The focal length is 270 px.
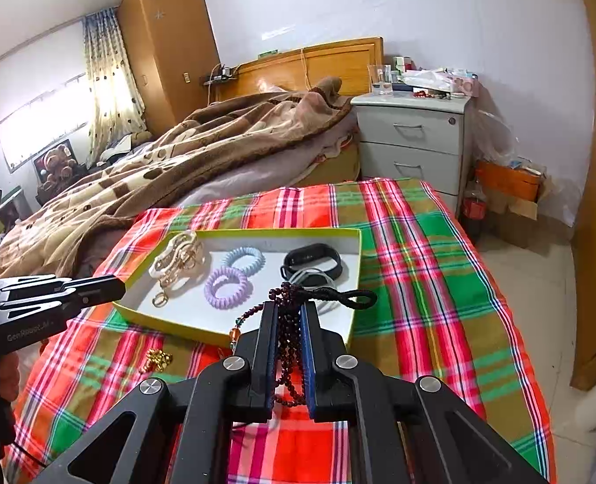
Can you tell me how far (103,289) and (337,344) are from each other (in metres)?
0.178

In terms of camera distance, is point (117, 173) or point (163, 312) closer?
point (163, 312)

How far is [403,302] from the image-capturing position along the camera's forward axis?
24.3cm

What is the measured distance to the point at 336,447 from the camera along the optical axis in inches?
5.90

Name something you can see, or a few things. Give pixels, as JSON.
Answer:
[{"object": "gold chain", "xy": [157, 360]}, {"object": "dark bead bracelet", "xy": [289, 356]}]

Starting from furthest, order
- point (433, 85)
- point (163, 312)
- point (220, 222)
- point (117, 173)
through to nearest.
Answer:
point (117, 173) > point (433, 85) > point (220, 222) > point (163, 312)

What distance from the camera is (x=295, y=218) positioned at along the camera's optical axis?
1.294ft

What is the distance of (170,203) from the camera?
62.8 cm

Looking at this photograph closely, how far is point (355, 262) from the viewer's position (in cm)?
30.2

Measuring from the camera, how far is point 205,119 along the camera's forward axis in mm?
1383

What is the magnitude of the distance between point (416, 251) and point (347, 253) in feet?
0.268

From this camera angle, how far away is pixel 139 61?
5.477ft

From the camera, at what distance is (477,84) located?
0.786 meters

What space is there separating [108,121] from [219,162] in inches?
86.34

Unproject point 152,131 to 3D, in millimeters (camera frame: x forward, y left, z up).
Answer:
(2174, 1384, 1065)

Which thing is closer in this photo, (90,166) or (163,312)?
(163,312)

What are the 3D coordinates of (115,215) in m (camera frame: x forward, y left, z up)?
(0.595, 0.481, 0.072)

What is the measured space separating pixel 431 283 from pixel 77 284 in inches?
12.74
